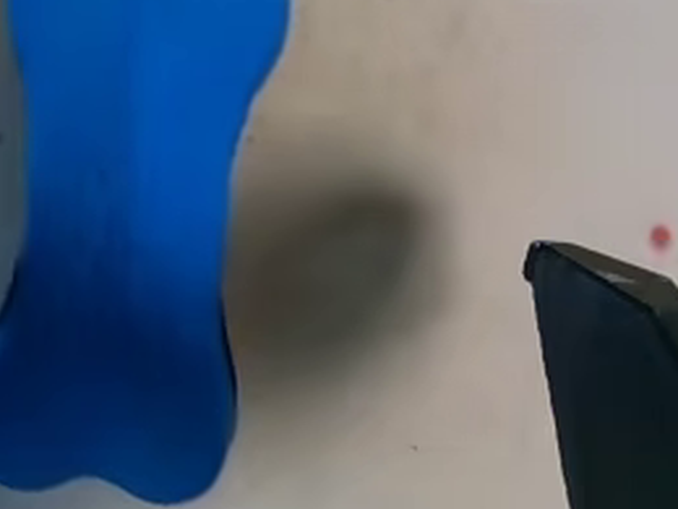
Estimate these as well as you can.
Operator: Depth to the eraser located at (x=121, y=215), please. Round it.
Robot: 11 cm.
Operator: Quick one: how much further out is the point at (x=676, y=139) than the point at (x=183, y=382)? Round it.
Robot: 2 cm.
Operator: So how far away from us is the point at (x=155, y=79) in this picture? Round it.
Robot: 11 cm.
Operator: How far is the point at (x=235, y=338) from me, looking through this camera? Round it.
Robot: 13 cm.
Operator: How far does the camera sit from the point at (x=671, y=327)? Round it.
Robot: 10 cm.
